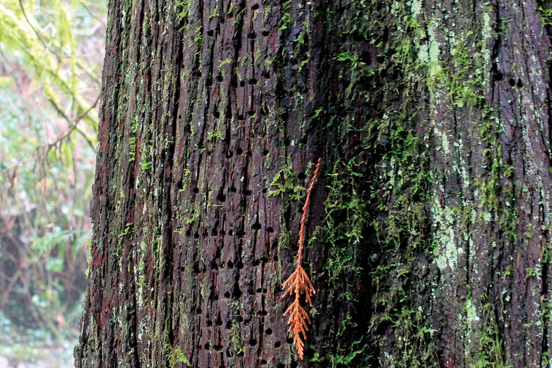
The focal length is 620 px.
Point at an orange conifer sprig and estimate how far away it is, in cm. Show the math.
Location: (300, 286)
Endpoints: (300, 358), (320, 158)
Size in pixels = sqrt((320 - 300)**2 + (358 - 158)**2) = 201 px
Physical size ~ 19.5 cm
Depth = focal length * physical size / size in pixels = 620 * 19.5 / 201 = 60.1 cm
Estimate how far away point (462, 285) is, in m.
0.611
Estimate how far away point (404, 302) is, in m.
0.625
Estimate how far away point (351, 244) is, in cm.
62.7
